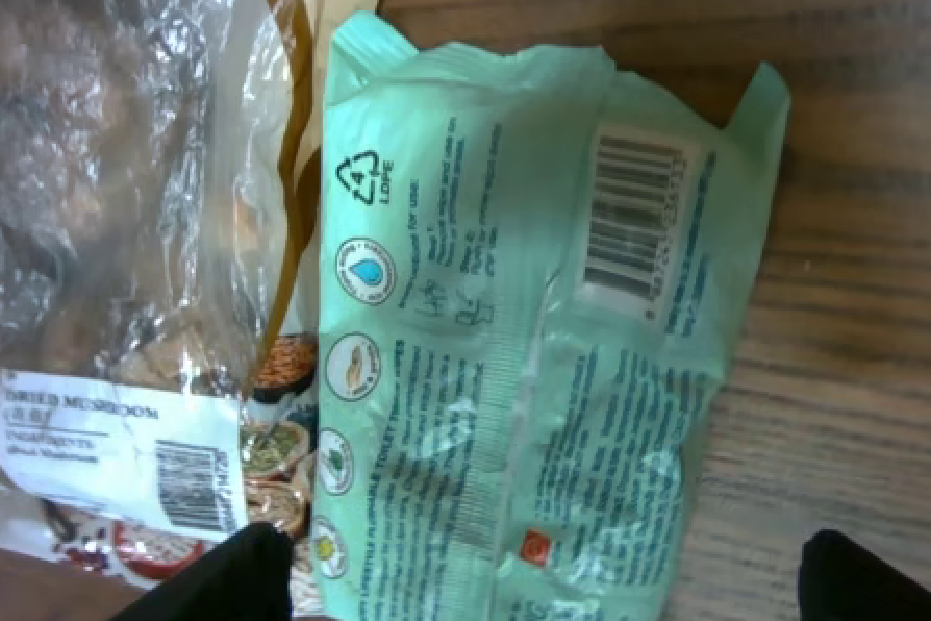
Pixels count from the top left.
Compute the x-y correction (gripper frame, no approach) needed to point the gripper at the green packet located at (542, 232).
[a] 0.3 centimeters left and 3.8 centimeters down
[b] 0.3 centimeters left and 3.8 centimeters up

b

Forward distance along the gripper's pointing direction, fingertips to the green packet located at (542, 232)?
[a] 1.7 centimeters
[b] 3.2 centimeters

b

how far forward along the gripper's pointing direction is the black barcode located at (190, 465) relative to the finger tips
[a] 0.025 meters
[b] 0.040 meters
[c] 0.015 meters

b

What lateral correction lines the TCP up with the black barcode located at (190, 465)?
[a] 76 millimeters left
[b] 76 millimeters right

a

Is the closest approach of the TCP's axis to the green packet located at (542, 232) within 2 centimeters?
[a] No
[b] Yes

a

